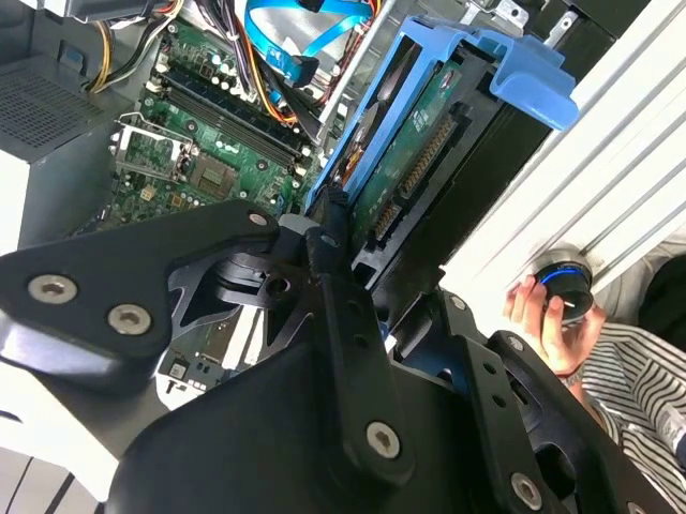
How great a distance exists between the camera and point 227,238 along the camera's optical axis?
9.6cm

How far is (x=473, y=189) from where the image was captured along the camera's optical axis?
113 mm

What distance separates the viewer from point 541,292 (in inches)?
18.12

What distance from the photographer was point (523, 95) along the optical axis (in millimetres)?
95

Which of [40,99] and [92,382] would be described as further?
[40,99]

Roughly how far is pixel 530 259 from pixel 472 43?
0.421m

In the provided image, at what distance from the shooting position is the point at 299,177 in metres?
0.410

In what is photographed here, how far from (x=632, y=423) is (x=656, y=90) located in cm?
55.3

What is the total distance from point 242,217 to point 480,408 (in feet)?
0.226

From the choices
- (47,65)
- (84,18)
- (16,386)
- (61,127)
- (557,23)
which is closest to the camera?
(16,386)

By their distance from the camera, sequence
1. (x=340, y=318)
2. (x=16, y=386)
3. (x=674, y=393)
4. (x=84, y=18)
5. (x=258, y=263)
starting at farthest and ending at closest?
(x=674, y=393)
(x=84, y=18)
(x=258, y=263)
(x=340, y=318)
(x=16, y=386)

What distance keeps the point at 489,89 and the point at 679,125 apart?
1.341ft

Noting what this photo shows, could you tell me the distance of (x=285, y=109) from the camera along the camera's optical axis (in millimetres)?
366

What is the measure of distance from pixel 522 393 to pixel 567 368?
44.9 cm

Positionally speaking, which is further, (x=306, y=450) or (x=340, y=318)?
(x=340, y=318)

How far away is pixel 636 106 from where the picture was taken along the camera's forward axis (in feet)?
1.263

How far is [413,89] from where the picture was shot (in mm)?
132

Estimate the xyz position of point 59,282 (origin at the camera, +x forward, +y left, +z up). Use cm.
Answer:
(6.6, 4.4, -0.4)

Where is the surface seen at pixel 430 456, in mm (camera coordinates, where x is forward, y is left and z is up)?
(71, -15, -34)

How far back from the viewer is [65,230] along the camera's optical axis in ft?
1.327

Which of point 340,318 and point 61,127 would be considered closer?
point 340,318

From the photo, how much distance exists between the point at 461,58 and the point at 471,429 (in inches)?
3.62

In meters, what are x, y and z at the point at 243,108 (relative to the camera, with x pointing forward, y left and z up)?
(0.378, 0.087, 0.131)
